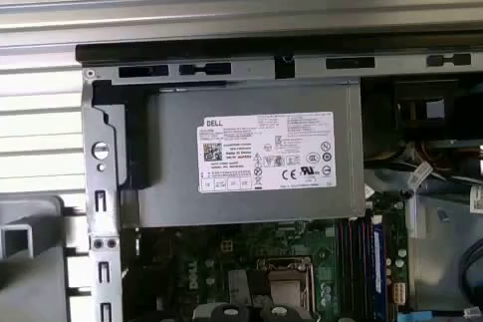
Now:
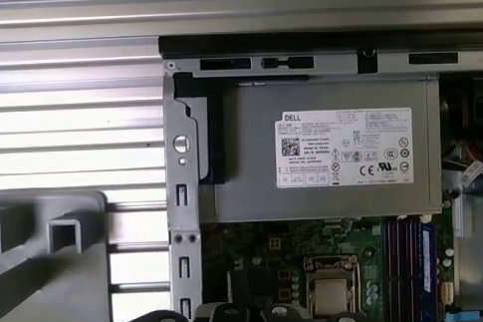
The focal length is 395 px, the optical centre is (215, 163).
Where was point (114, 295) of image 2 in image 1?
[71, 298]
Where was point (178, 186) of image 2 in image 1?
[97, 193]
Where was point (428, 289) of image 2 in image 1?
[379, 290]
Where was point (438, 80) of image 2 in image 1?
[360, 84]
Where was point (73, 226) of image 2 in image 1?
[25, 231]
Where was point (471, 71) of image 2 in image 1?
[390, 75]
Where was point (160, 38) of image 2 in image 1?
[78, 47]
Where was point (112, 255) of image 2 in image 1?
[69, 259]
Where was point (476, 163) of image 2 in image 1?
[424, 165]
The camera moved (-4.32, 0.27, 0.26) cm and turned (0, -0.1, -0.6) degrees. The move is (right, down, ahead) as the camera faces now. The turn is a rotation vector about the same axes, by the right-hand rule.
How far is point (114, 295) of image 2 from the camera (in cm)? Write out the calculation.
Same point in image 1: (71, 298)
Lens distortion: small
Without the rotation = (71, 298) rotated by (0, 0.1, 0.6) degrees = (70, 296)
Shift in x = 70 - 114 = -44 px
Pixels from centre = 70 - 215 = -145 px
Depth = (focal length * move right - pixels from centre * move ahead) / shift = (395 * (-4.32) - (-145) * 0.26) / (-44) = (-1706.4 - (-37.7)) / (-44) = -1668.7 / (-44) = 37.9 cm
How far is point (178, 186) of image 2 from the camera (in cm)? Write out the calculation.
Same point in image 1: (97, 193)
Lens distortion: small
Without the rotation = (97, 193) rotated by (0, 0.1, 0.6) degrees = (97, 192)
Shift in x = 97 - 178 = -81 px
Pixels from centre = 97 - 215 = -118 px
Depth = (focal length * move right - pixels from centre * move ahead) / shift = (395 * (-4.32) - (-118) * 0.26) / (-81) = (-1706.4 - (-30.68)) / (-81) = -1675.72 / (-81) = 20.7 cm
